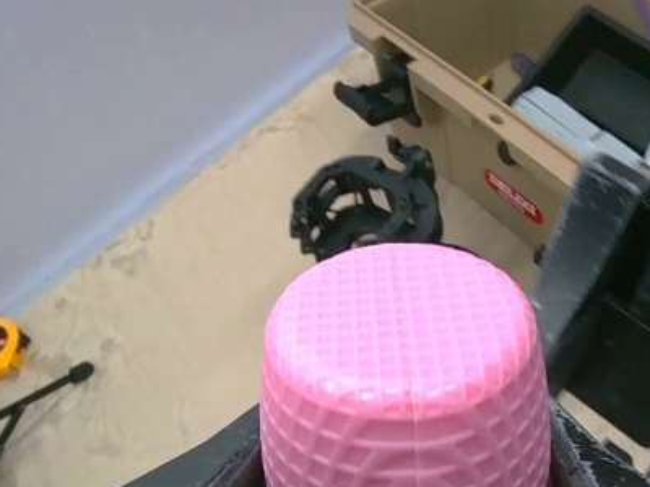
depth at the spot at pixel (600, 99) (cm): 67
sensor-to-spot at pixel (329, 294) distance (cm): 10
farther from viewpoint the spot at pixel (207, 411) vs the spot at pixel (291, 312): spot at pixel (207, 411)
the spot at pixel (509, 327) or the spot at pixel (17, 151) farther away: spot at pixel (17, 151)
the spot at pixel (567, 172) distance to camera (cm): 49
